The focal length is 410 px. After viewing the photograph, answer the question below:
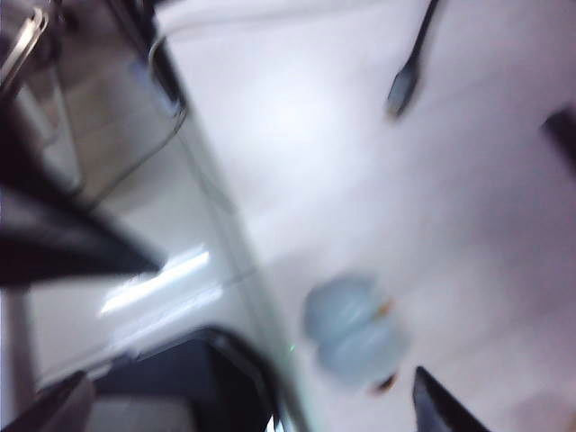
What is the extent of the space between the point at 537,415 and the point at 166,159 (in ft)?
3.506

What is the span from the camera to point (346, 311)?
148 millimetres

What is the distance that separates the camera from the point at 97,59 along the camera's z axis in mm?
1264

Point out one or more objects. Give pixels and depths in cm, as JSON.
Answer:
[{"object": "doll", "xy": [355, 332], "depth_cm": 14.6}]

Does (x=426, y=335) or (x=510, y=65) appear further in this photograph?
(x=510, y=65)

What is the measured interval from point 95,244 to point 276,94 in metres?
0.152

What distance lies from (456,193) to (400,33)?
11.1 centimetres

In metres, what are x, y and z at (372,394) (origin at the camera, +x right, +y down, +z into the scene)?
(0.038, 0.086, 0.196)

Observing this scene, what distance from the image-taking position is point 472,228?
0.213 metres

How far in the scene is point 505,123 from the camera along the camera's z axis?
8.97 inches

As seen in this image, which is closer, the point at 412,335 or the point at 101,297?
the point at 412,335

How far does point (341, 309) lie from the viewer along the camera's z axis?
0.149 meters

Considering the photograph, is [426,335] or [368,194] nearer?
[426,335]

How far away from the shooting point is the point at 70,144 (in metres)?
1.184

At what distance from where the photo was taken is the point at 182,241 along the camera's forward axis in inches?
40.24

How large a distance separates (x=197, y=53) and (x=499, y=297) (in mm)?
237

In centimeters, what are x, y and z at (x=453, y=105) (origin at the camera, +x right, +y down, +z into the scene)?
(9.2, -6.3, 23.7)

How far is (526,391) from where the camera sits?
0.611ft
